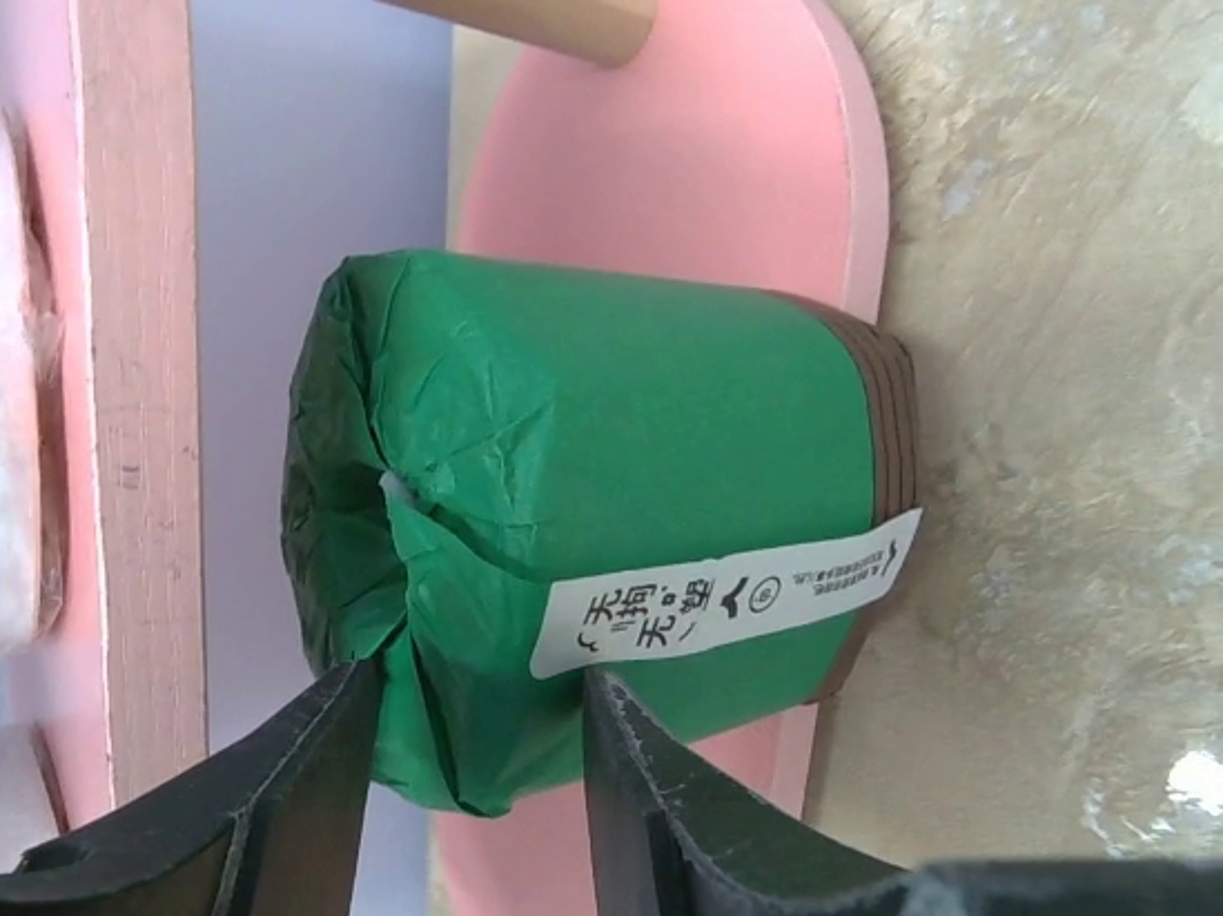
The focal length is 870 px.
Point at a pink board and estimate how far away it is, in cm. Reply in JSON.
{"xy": [720, 157], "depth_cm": 23.4}
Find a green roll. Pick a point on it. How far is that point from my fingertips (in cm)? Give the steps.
Where the fingertips would meet: at (476, 685), depth ≈ 14.8 cm
Green roll: at (513, 429), depth ≈ 13.0 cm
Forward = object depth - fingertip depth = 13.0 - 14.8 = -1.8 cm
Right of the fingertips ≈ 0.7 cm
Down from the fingertips ≈ -4.1 cm
Distance = √(forward² + right² + down²) = √((-1.8)² + 0.7² + (-4.1)²) = 4.5 cm
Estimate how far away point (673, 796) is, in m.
0.09
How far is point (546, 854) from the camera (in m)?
0.33
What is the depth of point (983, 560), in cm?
21.3
